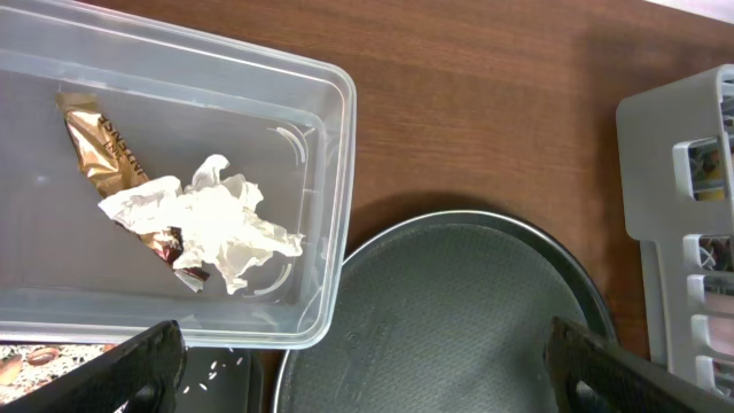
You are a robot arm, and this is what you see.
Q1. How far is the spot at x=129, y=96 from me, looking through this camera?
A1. 309mm

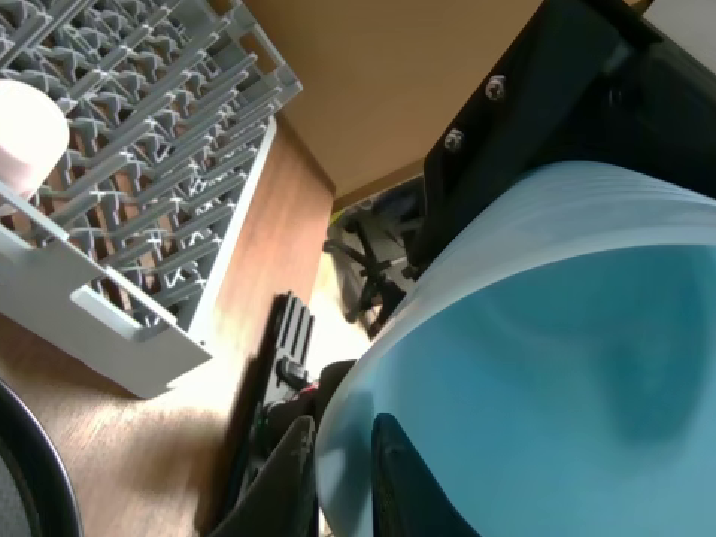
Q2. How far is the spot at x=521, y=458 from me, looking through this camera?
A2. 127mm

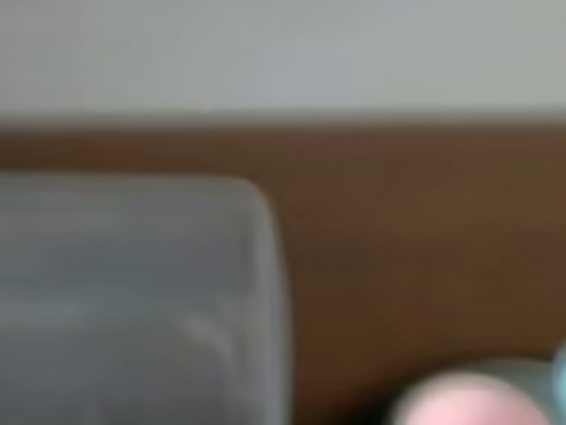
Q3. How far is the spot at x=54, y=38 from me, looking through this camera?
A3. 687mm

